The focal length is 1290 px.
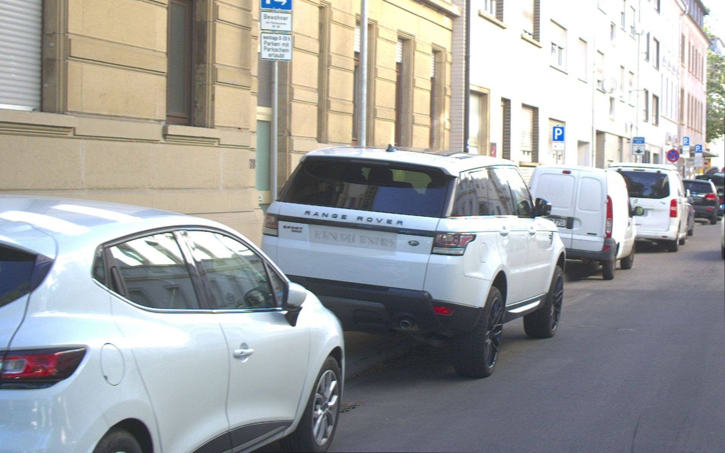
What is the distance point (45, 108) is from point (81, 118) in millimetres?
322

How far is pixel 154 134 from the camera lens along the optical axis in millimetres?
12565

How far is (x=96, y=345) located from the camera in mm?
4997

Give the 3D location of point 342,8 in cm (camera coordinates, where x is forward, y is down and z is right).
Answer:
(1963, -322, -27)

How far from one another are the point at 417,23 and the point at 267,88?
7.90 metres

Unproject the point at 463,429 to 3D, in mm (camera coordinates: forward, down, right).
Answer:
(8509, 1355, 676)

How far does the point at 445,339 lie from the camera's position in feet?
35.0

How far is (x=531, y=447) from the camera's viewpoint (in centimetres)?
799

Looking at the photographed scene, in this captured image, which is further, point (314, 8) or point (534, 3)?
point (534, 3)

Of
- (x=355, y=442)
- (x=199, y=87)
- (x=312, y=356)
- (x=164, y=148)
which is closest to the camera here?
(x=312, y=356)

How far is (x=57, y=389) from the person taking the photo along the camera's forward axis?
189 inches

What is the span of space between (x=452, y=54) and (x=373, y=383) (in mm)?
16159

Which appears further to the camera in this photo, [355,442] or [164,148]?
[164,148]

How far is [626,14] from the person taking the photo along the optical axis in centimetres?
4917

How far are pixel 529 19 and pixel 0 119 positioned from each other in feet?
74.4

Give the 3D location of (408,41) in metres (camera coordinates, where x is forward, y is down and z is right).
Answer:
(23.47, -3.25, 0.88)

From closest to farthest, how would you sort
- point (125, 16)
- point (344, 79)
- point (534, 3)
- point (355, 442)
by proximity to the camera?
point (355, 442) < point (125, 16) < point (344, 79) < point (534, 3)

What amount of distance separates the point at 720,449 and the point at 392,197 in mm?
3341

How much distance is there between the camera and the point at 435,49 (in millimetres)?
24397

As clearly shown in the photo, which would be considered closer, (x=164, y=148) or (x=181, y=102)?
(x=164, y=148)

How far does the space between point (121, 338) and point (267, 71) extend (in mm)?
11012

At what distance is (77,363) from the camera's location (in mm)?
4755

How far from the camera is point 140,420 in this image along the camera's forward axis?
16.6ft
